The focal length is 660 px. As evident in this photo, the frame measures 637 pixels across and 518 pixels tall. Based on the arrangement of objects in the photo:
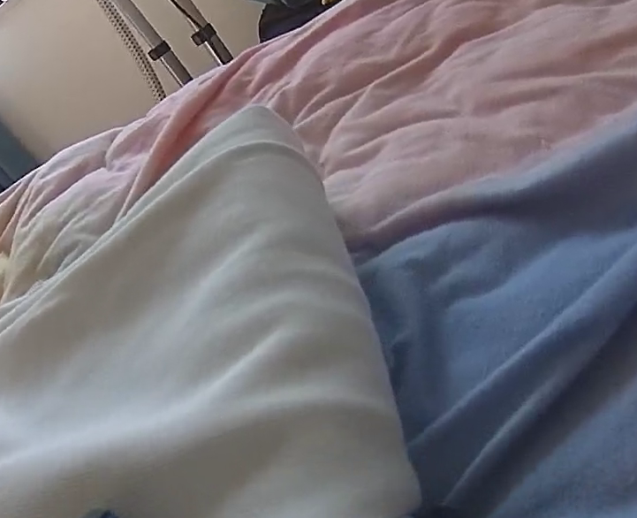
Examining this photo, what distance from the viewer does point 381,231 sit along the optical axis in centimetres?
25.8

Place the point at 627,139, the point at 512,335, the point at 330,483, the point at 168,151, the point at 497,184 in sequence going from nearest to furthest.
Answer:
the point at 330,483 < the point at 512,335 < the point at 627,139 < the point at 497,184 < the point at 168,151

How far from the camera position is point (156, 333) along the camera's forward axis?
182mm

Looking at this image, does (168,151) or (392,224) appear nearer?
(392,224)

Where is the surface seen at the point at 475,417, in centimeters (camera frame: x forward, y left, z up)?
(16.3, -4.1, -4.0)

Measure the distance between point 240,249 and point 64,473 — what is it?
0.08 m

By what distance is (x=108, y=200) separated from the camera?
38.6cm

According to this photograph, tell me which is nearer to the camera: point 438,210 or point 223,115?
point 438,210

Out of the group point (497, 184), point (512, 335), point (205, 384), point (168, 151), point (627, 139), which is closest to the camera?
point (205, 384)

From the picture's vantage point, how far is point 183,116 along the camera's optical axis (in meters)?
0.42

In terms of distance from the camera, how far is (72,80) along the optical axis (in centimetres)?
164.6

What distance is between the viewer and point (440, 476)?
6.19 inches

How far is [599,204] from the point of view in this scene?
0.20m

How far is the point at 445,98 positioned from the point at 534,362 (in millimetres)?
189

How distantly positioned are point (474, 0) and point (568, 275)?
260 millimetres

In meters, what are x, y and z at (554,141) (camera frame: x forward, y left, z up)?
(0.251, -0.094, 0.049)

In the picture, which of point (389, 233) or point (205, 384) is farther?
point (389, 233)

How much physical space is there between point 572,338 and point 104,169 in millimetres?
370

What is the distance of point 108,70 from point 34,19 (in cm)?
25.2

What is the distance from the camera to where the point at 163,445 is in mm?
134

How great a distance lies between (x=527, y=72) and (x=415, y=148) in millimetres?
70

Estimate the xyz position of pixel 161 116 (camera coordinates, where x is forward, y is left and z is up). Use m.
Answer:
(0.449, 0.108, 0.103)

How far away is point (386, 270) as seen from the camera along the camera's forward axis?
22.9cm
